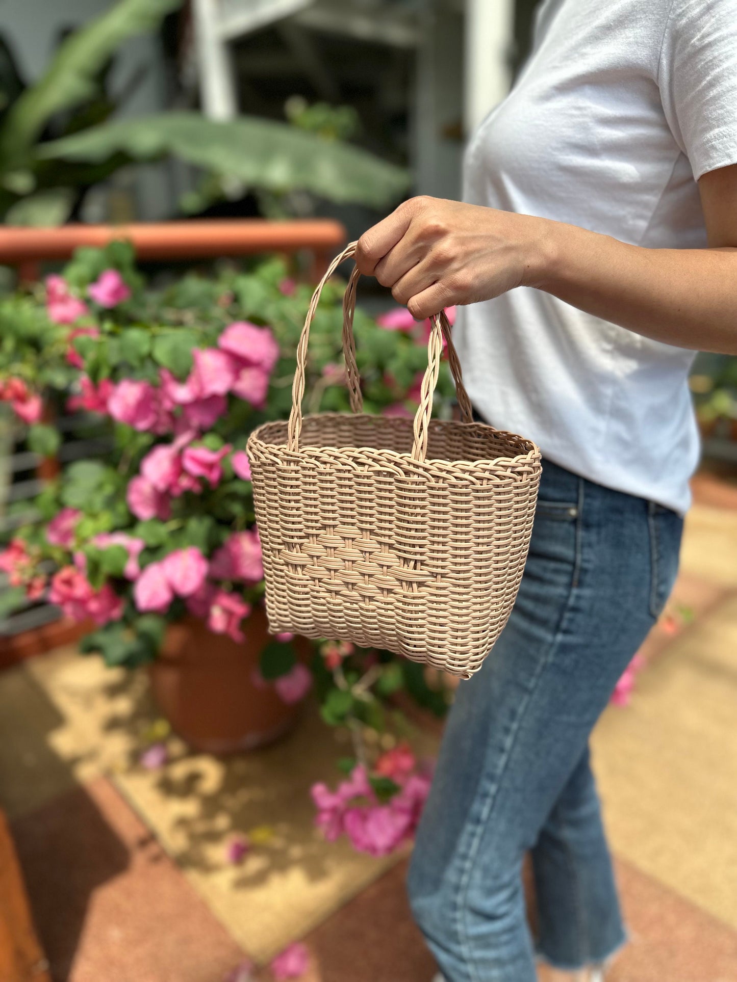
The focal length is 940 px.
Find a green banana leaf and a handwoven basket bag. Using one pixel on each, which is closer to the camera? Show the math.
Green banana leaf: at (244, 153), depth ≈ 261.7 cm
Handwoven basket bag: at (392, 516), depth ≈ 72.4 cm
Depths: 72.4 < 261.7
Closer: handwoven basket bag
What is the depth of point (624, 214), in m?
0.768
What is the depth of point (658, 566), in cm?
85.4
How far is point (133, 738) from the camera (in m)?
1.642
